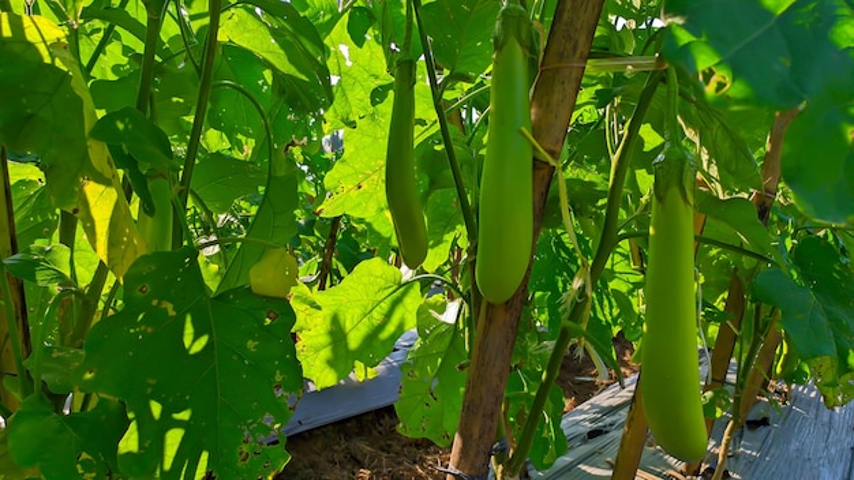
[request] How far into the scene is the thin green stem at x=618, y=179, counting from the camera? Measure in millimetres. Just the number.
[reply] 948
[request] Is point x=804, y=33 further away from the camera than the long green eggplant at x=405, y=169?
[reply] no
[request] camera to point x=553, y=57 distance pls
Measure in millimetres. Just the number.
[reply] 868
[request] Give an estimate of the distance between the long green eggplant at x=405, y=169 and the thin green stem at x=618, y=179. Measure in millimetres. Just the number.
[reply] 192
